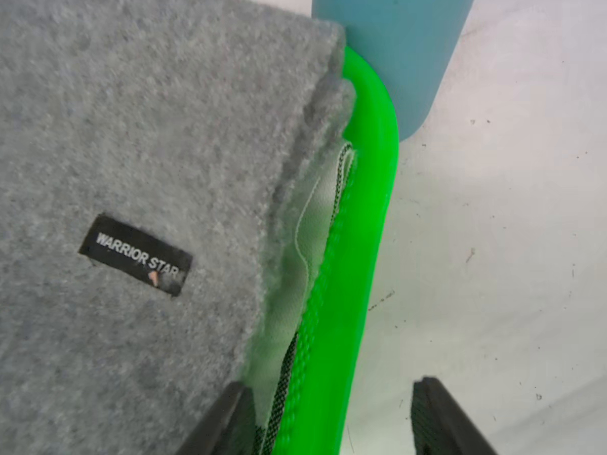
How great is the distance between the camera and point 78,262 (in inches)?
5.42

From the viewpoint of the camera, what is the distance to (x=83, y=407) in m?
0.13

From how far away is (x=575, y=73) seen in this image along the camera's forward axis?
0.903 feet

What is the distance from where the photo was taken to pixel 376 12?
15.8cm

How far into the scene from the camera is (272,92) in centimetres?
12.9

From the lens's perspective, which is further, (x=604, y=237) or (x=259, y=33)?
(x=604, y=237)

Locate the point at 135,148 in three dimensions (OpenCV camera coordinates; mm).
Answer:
(-64, -29, 136)

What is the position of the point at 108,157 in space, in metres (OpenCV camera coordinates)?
(-0.075, -0.026, 0.138)

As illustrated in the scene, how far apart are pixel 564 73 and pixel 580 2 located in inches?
3.47

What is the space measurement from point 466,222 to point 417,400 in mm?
179

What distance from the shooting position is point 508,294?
8.99 inches

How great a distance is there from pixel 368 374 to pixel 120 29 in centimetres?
21.4

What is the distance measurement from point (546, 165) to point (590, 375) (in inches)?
5.57

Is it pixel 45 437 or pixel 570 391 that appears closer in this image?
pixel 45 437

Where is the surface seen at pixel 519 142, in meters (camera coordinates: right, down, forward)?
(0.176, -0.065, 0.259)

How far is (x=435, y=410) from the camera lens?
83 millimetres

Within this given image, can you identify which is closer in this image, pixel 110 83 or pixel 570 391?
pixel 110 83

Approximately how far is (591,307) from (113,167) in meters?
0.29

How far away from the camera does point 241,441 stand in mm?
90

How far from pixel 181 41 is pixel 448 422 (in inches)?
5.76

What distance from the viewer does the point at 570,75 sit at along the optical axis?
0.28 metres
